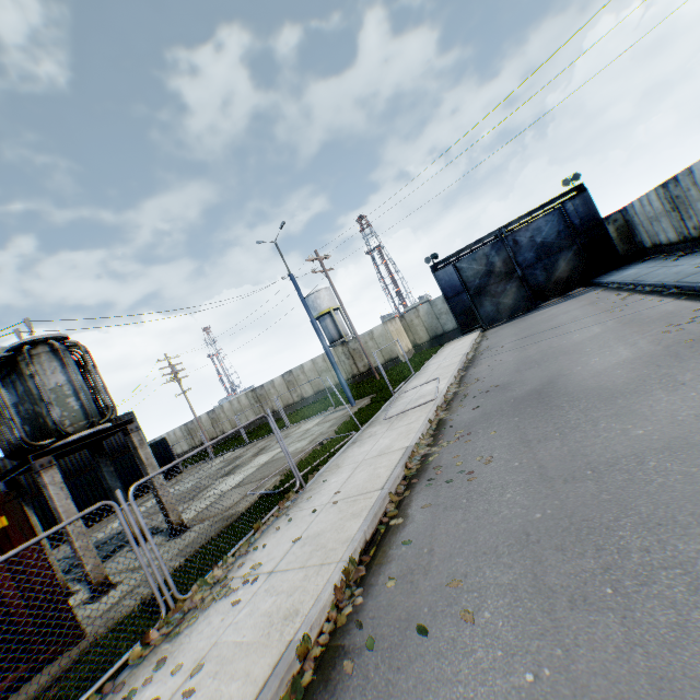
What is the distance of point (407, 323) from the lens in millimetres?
29469

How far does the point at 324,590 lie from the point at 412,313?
1024 inches

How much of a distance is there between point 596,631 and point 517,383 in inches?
301

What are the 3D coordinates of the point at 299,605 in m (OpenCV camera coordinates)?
(-0.64, 3.20, 4.39)

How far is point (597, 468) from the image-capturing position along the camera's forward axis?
15.0 ft

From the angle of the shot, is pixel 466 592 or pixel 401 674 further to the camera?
pixel 466 592

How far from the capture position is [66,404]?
9.13 meters

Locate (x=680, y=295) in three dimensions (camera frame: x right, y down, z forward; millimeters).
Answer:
(10007, -1638, 10586)

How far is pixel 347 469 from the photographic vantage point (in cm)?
870

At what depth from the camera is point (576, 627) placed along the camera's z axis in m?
2.80

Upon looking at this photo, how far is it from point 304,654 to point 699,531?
157 inches

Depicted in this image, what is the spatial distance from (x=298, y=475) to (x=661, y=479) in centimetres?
706

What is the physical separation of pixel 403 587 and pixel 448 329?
25.5 meters

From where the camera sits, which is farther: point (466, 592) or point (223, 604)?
point (223, 604)

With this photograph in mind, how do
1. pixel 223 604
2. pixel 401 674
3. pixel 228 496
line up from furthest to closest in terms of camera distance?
pixel 228 496
pixel 223 604
pixel 401 674

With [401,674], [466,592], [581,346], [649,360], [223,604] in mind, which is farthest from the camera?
[581,346]

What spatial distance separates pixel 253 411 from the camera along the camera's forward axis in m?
34.1

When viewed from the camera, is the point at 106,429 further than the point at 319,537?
Yes

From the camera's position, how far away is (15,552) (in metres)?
4.32

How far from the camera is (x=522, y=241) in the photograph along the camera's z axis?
2498 cm

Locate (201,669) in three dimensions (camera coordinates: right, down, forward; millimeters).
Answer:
(-1724, 3721, 4070)

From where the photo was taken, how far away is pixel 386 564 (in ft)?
15.4

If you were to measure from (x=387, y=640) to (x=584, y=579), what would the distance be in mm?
1972
